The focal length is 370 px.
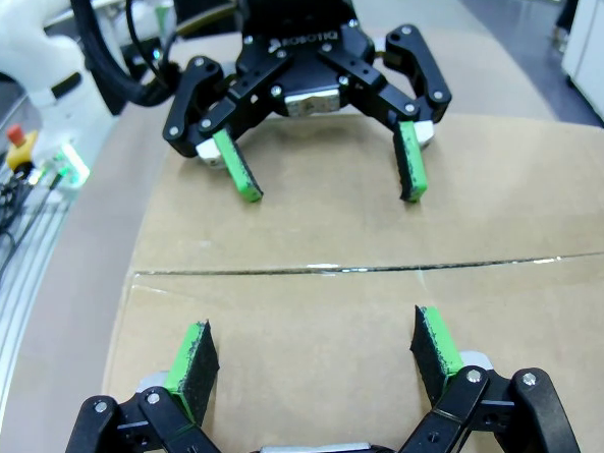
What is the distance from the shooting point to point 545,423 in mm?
68

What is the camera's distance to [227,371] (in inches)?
5.60

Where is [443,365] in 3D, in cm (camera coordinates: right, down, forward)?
(4.3, 4.1, 10.1)

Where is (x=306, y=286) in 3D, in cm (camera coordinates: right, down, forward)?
(0.2, 2.7, 16.7)

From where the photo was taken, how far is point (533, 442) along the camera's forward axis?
69 millimetres

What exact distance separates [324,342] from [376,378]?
2.6 centimetres

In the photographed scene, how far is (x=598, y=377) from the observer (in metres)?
0.121

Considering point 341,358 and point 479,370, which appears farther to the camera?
point 341,358

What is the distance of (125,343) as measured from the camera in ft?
0.496

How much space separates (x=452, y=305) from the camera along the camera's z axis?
0.511 feet

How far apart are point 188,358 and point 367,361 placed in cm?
7.2

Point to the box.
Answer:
[309,221]

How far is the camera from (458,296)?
0.520 ft

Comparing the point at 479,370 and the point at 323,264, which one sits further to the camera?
the point at 323,264

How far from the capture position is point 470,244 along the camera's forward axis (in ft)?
0.574

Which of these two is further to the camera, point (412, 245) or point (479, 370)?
point (412, 245)

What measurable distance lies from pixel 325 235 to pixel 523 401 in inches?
4.84

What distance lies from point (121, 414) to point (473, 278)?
155 mm
